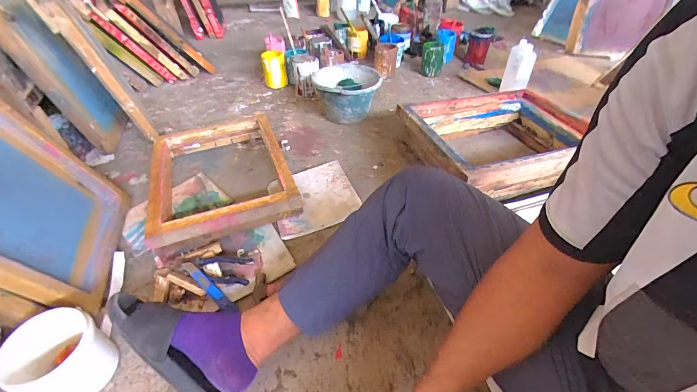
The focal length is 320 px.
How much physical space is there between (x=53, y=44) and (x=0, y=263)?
67.8 cm

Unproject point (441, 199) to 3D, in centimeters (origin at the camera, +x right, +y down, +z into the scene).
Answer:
(14.9, 0.5, 51.2)

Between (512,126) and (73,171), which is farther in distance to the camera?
(512,126)

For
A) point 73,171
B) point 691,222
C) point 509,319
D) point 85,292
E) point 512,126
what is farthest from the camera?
point 512,126

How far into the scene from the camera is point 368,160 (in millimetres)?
1003

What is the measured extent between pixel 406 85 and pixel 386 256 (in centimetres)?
92.5

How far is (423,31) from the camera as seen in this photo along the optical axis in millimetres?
1552

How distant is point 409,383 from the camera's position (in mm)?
546

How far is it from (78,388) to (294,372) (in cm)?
35.6

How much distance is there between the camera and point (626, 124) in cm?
25.5

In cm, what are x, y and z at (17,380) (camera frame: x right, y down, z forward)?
(-52.5, 29.2, 50.6)

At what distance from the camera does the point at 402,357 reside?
1.893 ft

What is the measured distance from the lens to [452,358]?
0.407 meters

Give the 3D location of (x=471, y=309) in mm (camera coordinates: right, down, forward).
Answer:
(158, 146, 411)

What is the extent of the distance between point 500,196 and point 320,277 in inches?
20.55

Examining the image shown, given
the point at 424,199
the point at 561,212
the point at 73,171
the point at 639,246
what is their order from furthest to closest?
1. the point at 73,171
2. the point at 424,199
3. the point at 561,212
4. the point at 639,246

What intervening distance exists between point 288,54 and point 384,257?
1009 millimetres

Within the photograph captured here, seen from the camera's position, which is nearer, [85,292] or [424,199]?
[424,199]

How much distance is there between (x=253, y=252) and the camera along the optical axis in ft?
2.491

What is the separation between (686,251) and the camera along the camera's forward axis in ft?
0.729

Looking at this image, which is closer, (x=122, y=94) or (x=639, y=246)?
(x=639, y=246)

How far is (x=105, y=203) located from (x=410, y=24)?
1.432 metres

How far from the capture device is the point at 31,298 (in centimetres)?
56.2
